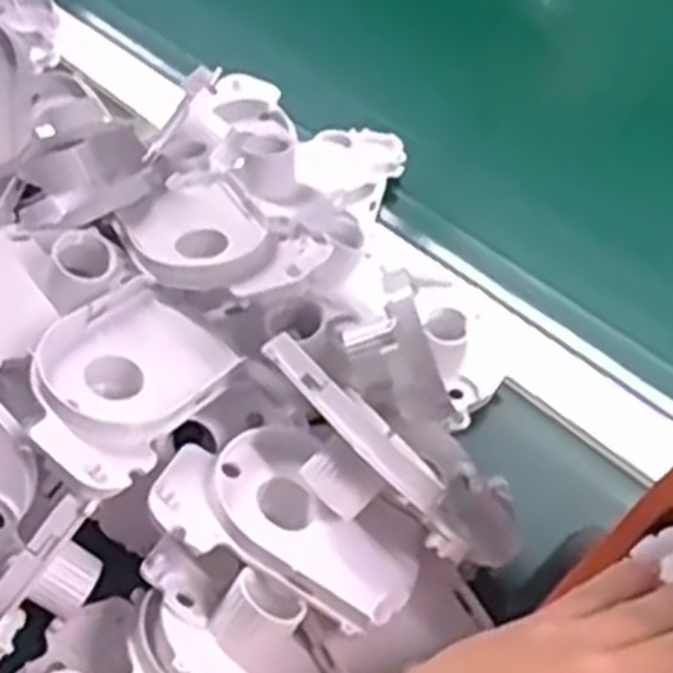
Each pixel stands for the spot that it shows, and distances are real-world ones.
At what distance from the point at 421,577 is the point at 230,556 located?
7.9 centimetres

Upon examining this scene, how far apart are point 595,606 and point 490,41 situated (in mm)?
1436

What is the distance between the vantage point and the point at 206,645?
0.354 m

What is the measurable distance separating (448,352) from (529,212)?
1386 millimetres

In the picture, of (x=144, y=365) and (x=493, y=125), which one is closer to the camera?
(x=144, y=365)

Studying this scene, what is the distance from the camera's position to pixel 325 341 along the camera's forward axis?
1.458 feet

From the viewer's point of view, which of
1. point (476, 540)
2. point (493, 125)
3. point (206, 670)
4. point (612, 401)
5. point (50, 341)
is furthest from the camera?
point (493, 125)

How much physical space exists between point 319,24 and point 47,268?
45.56 inches

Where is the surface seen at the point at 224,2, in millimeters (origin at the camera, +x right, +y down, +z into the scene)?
(-160, -476, 1411)

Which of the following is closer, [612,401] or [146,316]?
[146,316]

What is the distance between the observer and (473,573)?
0.432 m

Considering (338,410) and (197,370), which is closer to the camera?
(338,410)

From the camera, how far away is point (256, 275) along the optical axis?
0.430m

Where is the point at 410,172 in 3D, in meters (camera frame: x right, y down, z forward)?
(0.126, -0.285, 1.747)

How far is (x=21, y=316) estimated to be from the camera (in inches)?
16.53

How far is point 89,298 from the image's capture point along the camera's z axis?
40.9 centimetres

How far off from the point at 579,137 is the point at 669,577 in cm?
152.7

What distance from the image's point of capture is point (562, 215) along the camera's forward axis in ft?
6.037

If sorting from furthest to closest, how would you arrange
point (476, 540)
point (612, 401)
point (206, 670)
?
point (612, 401) > point (476, 540) > point (206, 670)

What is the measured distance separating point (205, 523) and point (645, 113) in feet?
5.237

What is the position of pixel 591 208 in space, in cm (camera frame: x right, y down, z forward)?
(45.1, -23.0, 183.6)

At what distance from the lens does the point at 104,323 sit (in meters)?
0.410

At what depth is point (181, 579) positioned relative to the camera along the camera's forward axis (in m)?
0.371
